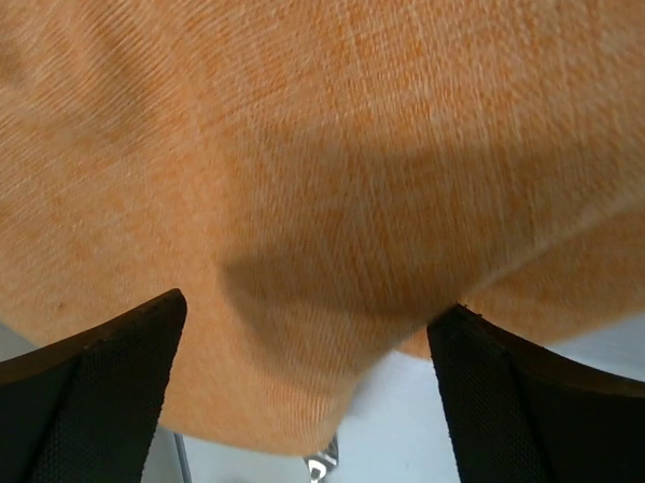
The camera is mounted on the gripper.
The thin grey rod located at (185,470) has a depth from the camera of 0.374 m.
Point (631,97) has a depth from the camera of 0.084 m.
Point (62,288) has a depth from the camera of 0.199 m.
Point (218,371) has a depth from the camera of 0.199 m.
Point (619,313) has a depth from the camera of 0.142 m.
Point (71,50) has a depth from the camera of 0.130 m.
